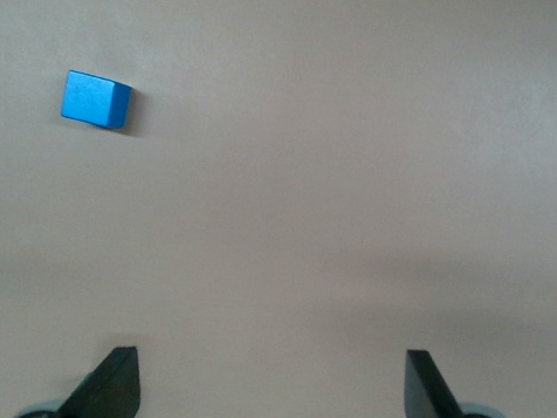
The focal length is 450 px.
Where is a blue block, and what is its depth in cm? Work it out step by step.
Location: (95, 100)
Edges: (90, 122), (101, 78)
Apparent size = sqrt((101 - 90)^2 + (122 - 78)^2) = 45 px
Real size: about 4.7 cm
Distance from the camera = focal length * real size / apparent size = 450 * 4.7 / 45 = 47.0 cm
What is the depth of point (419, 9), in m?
0.522
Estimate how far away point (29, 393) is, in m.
0.554
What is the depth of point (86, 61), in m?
0.509
